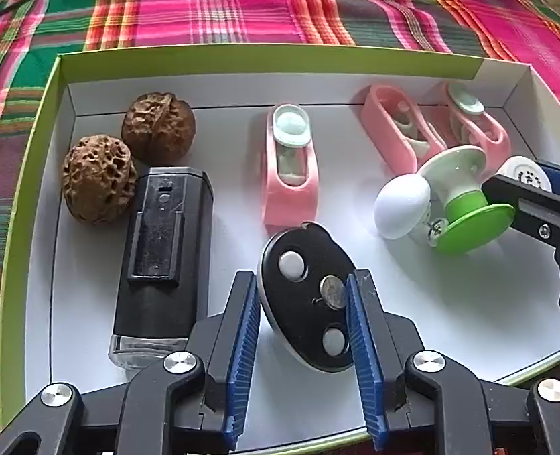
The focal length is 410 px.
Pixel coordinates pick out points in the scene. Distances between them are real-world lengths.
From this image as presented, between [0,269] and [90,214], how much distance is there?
0.046m

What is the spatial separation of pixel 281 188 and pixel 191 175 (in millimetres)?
31

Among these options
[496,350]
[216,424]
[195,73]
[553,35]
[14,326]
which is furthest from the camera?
[553,35]

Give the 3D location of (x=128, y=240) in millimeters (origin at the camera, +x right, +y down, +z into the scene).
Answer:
(-46, 5, 120)

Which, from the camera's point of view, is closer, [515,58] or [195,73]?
[195,73]

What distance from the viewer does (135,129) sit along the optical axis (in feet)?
0.469

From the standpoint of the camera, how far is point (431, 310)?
14.6 cm

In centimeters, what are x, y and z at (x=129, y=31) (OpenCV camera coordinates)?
(-8.9, -11.0, 20.7)

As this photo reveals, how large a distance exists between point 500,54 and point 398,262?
0.698 ft

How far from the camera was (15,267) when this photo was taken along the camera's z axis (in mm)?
99

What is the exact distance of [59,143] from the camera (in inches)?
5.75

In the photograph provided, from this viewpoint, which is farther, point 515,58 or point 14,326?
point 515,58

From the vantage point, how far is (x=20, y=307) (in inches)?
3.92

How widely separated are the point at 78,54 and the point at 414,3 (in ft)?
0.838

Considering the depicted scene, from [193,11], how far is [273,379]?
0.212m

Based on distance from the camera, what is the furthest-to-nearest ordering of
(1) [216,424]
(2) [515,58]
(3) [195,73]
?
(2) [515,58]
(3) [195,73]
(1) [216,424]

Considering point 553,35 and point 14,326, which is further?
point 553,35

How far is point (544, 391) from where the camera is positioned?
6.6 cm

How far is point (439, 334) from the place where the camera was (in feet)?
0.462

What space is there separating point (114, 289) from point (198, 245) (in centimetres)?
3.6

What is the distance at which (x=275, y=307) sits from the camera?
10.8 centimetres

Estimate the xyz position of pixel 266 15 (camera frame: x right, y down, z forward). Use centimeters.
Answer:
(-1.0, -13.3, 23.5)

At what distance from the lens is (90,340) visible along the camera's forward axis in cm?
12.2
